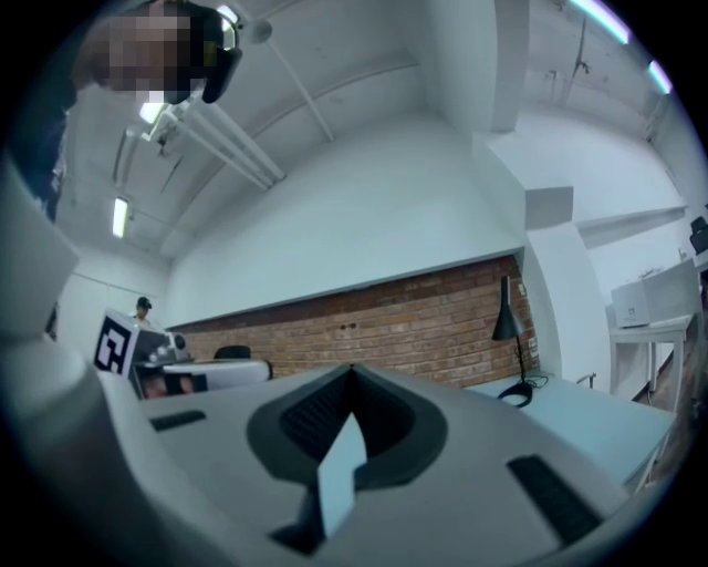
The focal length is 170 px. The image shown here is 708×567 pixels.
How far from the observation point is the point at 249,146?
1125mm

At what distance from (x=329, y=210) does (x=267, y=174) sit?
1070mm

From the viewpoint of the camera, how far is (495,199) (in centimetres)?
73.9

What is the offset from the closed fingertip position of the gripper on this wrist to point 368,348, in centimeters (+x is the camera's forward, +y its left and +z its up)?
(82.6, -8.7, -33.3)

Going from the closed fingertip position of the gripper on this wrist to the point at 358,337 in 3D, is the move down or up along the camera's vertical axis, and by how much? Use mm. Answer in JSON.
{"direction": "down", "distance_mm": 276}

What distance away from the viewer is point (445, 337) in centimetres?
80.4

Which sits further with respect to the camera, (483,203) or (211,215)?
(211,215)

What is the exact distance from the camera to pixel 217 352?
0.908m

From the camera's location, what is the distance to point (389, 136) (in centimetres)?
114.4

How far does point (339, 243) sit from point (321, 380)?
3.256 ft

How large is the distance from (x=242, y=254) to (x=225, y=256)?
37.9cm

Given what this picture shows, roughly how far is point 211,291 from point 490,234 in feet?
8.102

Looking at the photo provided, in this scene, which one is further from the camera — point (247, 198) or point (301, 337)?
point (247, 198)

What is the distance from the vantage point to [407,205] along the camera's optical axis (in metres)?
0.927

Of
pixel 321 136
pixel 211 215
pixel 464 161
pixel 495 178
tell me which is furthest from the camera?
pixel 211 215

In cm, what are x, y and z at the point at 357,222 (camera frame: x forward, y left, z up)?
(101.8, -1.6, 39.0)

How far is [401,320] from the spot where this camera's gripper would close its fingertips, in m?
0.863

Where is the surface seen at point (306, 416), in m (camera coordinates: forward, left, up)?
(0.063, 0.023, -0.063)

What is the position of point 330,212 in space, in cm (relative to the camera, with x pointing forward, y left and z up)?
(112.3, 18.0, 50.9)

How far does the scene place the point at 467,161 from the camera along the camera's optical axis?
0.852 m

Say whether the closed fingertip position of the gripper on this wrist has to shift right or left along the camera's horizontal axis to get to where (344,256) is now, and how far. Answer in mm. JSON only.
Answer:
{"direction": "left", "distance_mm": 58}

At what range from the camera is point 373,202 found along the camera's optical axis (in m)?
1.017

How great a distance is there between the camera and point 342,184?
115.9cm

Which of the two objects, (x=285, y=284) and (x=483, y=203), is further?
(x=285, y=284)

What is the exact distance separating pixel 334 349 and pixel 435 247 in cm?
84.6

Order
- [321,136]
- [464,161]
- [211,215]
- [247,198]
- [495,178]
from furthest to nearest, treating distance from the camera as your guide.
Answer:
1. [211,215]
2. [247,198]
3. [321,136]
4. [464,161]
5. [495,178]

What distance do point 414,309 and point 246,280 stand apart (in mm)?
1350
